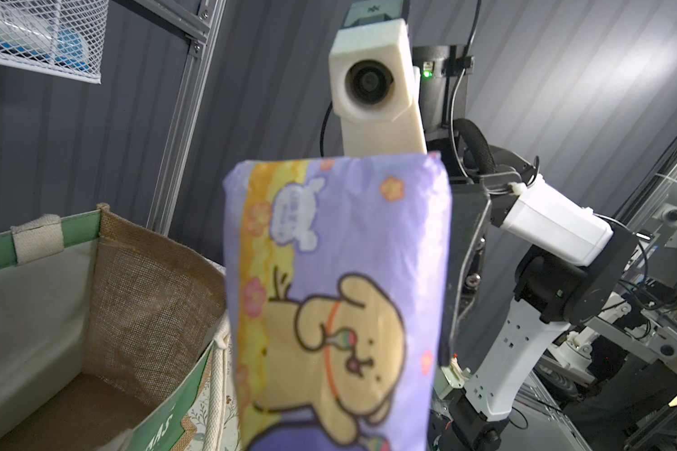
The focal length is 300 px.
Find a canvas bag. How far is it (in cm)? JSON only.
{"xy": [62, 319], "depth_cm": 32.2}
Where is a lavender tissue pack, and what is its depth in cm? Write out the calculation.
Pixel: (336, 229)
Edge pixels: (232, 338), (438, 338)
Apparent size = 438 - 232 = 206 px
True size ≈ 3.8 cm
Distance from the camera = focal length * true size / apparent size = 300 * 3.8 / 206 = 5.5 cm
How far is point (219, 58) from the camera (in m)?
0.665
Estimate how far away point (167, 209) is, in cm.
76.6
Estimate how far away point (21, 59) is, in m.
0.238
